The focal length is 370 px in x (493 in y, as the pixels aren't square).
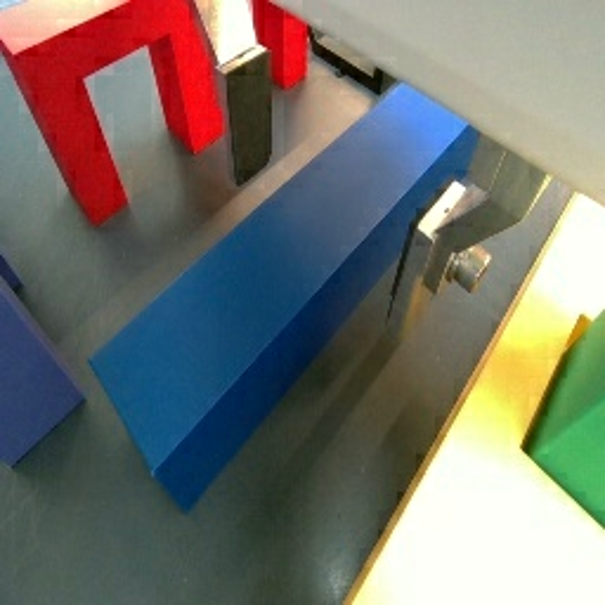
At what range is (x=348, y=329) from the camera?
0.162 meters

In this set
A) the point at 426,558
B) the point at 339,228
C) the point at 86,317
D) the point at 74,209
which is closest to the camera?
the point at 426,558

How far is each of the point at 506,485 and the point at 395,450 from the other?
0.196ft

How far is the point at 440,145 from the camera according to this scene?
0.161 metres

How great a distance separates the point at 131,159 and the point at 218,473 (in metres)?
0.149

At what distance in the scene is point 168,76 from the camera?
0.634 feet

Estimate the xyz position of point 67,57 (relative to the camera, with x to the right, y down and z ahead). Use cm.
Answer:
(-9.1, -7.4, 14.5)

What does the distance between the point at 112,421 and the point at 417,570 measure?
0.388 feet

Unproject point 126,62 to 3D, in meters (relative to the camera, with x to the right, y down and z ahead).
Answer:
(-0.119, -0.128, 0.258)

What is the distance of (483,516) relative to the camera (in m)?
0.078

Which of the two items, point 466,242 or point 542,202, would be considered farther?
point 542,202

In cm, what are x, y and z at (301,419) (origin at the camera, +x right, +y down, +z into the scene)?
(0.2, 3.3, 14.4)

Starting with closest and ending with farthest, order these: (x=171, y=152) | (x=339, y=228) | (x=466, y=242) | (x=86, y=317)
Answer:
1. (x=466, y=242)
2. (x=339, y=228)
3. (x=86, y=317)
4. (x=171, y=152)

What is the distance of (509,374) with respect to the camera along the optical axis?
0.093m

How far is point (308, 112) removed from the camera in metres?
0.233

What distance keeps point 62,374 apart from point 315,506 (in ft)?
0.321

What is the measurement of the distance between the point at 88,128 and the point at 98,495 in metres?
0.117

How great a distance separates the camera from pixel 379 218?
0.141 metres

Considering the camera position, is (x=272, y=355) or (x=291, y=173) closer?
(x=272, y=355)

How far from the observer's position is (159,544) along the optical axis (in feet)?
0.407

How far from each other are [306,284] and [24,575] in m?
0.116

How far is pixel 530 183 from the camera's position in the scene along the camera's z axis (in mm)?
86

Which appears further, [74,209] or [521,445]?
[74,209]
